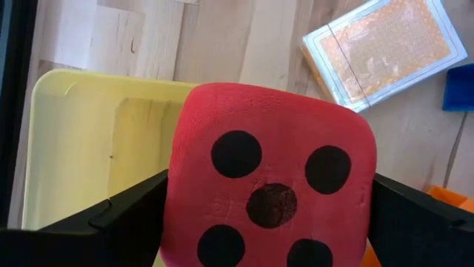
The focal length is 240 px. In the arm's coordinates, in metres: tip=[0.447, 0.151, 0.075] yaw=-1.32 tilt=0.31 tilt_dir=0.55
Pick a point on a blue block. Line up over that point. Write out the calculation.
Blue block: at (458, 102)
Going straight down, the gripper lands at: (261, 177)
Error right in the picture ≈ 0.141 m
Error up in the picture ≈ 0.040 m
Picture right, in the arm's axes = (cos(yaw), sin(yaw)) = (cos(-1.32), sin(-1.32)) = (0.248, -0.969)
Picture up, in the arm's axes = (-sin(yaw), cos(yaw)) = (0.969, 0.248)
Move = error right × picture right + error up × picture up = 0.141 × (0.248, -0.969) + 0.040 × (0.969, 0.248) = (0.074, -0.127) m
Goal = tip + move = (0.447, 0.151) + (0.074, -0.127) = (0.521, 0.024) m
Length of the move = √(0.074² + (-0.127)²) = 0.147 m
Lined up before moving (within 0.02 m)? 0.147 ≥ 0.02, so no
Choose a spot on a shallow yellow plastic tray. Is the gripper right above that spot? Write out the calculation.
Shallow yellow plastic tray: at (104, 117)
Going straight down, the gripper lands at: (261, 177)
Error right in the picture ≈ -0.135 m
Error up in the picture ≈ 0.030 m
Picture right, in the arm's axes = (cos(yaw), sin(yaw)) = (cos(-1.32), sin(-1.32)) = (0.248, -0.969)
Picture up, in the arm's axes = (-sin(yaw), cos(yaw)) = (0.969, 0.248)
Move = error right × picture right + error up × picture up = -0.135 × (0.248, -0.969) + 0.030 × (0.969, 0.248) = (-0.004, 0.138) m
Goal = tip + move = (0.447, 0.151) + (-0.004, 0.138) = (0.443, 0.289) m
Length of the move = √((-0.004)² + 0.138²) = 0.138 m
Lined up (within 0.02 m)? 0.138 ≥ 0.02, so no
